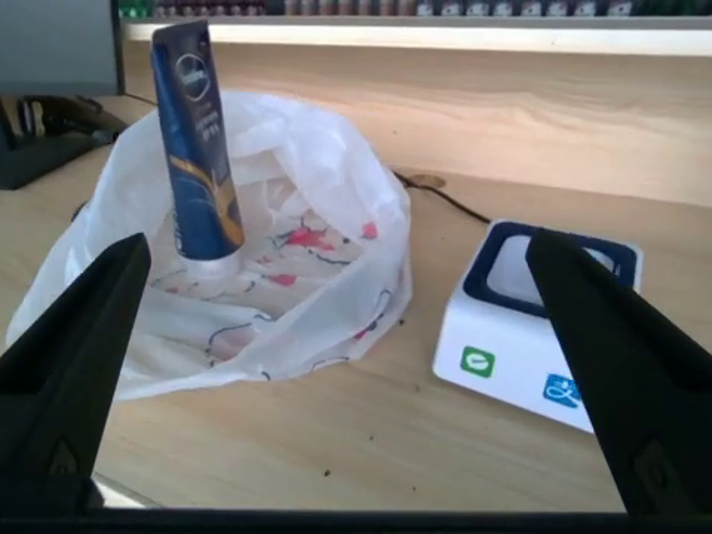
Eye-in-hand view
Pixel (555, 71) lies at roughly 0.53 m from the camera.
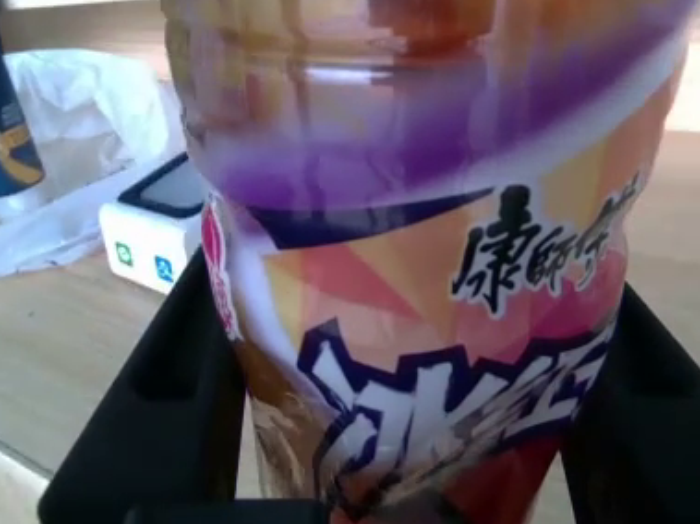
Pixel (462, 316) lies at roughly 0.07 m from the camera.
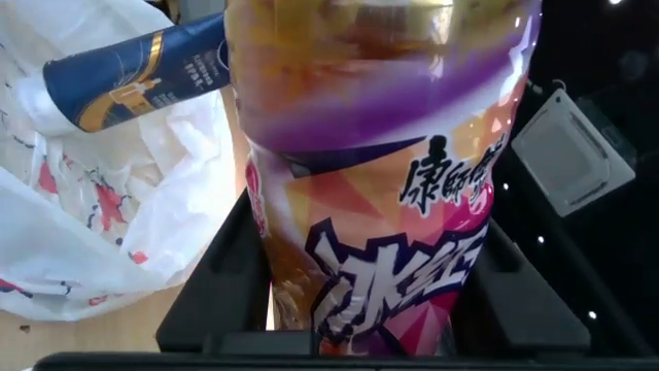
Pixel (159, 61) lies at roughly 0.25 m from the camera.
